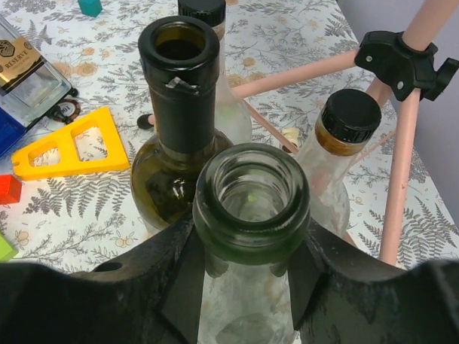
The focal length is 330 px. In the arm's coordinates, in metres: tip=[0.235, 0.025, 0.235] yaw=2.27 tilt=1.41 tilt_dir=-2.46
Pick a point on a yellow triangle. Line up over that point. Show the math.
Yellow triangle: at (70, 166)
Where the gripper would land: (246, 207)
Gap right in the picture ≈ -0.191 m
Gap up in the picture ≈ 0.138 m
Picture right, in the arm's axes = (cos(yaw), sin(yaw)) = (cos(2.27), sin(2.27)) = (-0.644, 0.765)
Picture up, in the arm's axes = (-sin(yaw), cos(yaw)) = (-0.765, -0.644)
Move = gap right · picture right + gap up · picture up = -0.191 · (-0.644, 0.765) + 0.138 · (-0.765, -0.644) = (0.017, -0.235) m
Goal = tip + move = (0.235, 0.025) + (0.017, -0.235) = (0.252, -0.210) m
Distance to move = √(0.017² + (-0.235)²) = 0.236 m
Already lined up (within 0.02 m)? 0.236 ≥ 0.02, so no
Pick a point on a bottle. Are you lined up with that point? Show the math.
Bottle: at (250, 211)
Where the gripper would land: (246, 207)
Gap right in the picture ≈ -0.002 m
Gap up in the picture ≈ -0.014 m
Picture right, in the arm's axes = (cos(yaw), sin(yaw)) = (cos(2.27), sin(2.27)) = (-0.644, 0.765)
Picture up, in the arm's axes = (-sin(yaw), cos(yaw)) = (-0.765, -0.644)
Move = gap right · picture right + gap up · picture up = -0.002 · (-0.644, 0.765) + (-0.014) · (-0.765, -0.644) = (0.012, 0.007) m
Goal = tip + move = (0.235, 0.025) + (0.012, 0.007) = (0.247, 0.032) m
Distance to move = √(0.012² + 0.007²) = 0.014 m
Lined up (within 0.02 m)? 0.014 < 0.02, so yes
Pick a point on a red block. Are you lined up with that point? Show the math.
Red block: at (1, 191)
Where the gripper would land: (246, 207)
Gap right in the picture ≈ -0.250 m
Gap up in the picture ≈ 0.097 m
Picture right, in the arm's axes = (cos(yaw), sin(yaw)) = (cos(2.27), sin(2.27)) = (-0.644, 0.765)
Picture up, in the arm's axes = (-sin(yaw), cos(yaw)) = (-0.765, -0.644)
Move = gap right · picture right + gap up · picture up = -0.250 · (-0.644, 0.765) + 0.097 · (-0.765, -0.644) = (0.087, -0.254) m
Goal = tip + move = (0.235, 0.025) + (0.087, -0.254) = (0.322, -0.229) m
Distance to move = √(0.087² + (-0.254)²) = 0.268 m
Lined up (within 0.02 m)? 0.268 ≥ 0.02, so no
